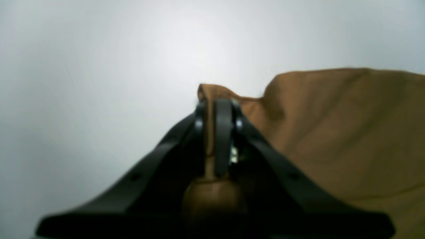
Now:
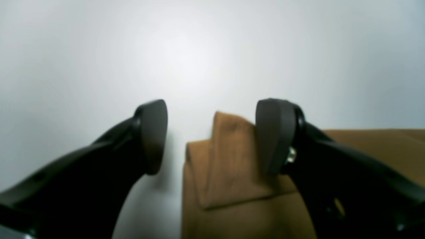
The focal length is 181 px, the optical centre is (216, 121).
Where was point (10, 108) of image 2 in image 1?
[44, 132]
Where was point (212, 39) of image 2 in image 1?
[268, 60]
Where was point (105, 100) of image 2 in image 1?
[147, 127]
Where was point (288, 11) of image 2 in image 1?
[359, 28]
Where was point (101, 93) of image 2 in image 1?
[142, 119]
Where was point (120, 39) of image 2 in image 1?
[164, 58]
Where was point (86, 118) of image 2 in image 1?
[125, 147]
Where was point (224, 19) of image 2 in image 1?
[283, 36]
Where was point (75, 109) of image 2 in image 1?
[114, 136]
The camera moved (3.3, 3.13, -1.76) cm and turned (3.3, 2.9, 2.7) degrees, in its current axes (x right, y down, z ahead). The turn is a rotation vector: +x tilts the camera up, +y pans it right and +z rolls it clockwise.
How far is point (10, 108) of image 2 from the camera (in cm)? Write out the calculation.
Same point in image 1: (44, 132)
Lens distortion: too large to triangulate
Depth by eye: about 13.8 cm
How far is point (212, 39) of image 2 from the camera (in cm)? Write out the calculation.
Same point in image 1: (268, 60)
Lens distortion: small
Without the rotation = (268, 60) rotated by (-3.3, -2.9, -2.7) degrees = (255, 70)
Parallax in x = 255 - 212 = 43 px
Pixels from centre = 255 - 216 = 39 px
Depth = (focal length * move right - pixels from centre * move ahead) / parallax = (181 * 3.3 - 39 * (-1.76)) / 43 = (597.3 - (-68.64)) / 43 = 665.94 / 43 = 15.5 cm
